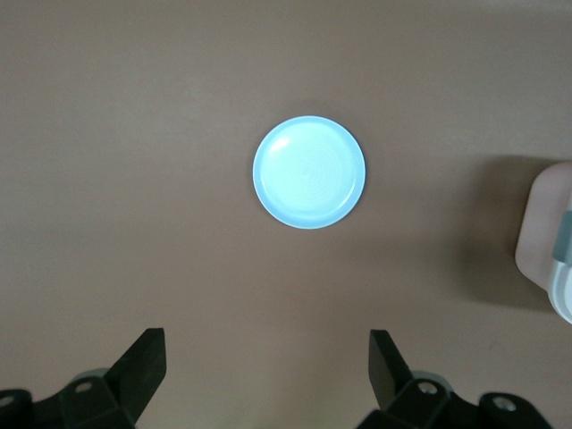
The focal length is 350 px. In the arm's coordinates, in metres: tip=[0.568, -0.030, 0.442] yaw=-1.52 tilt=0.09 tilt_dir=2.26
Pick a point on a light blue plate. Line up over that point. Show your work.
Light blue plate: pixel (308, 170)
Spot straight below the gripper: (301, 218)
Gap right in the image ≈ 0.013 m
Gap up in the image ≈ 0.081 m
Image right, in the arm's axes = (cos(yaw), sin(yaw)) = (cos(-1.52), sin(-1.52)) = (0.051, -0.999)
Image up, in the arm's axes = (-sin(yaw), cos(yaw)) = (0.999, 0.051)
Move = gap right * image right + gap up * image up = 0.013 * (0.051, -0.999) + 0.081 * (0.999, 0.051) = (0.082, -0.009) m
New position = tip + move = (0.568, -0.030) + (0.082, -0.009) = (0.650, -0.039) m
Distance to move = sqrt(0.082^2 + (-0.009)^2) = 0.082 m
Already lined up (within 0.02 m)? 0.082 >= 0.02, so no
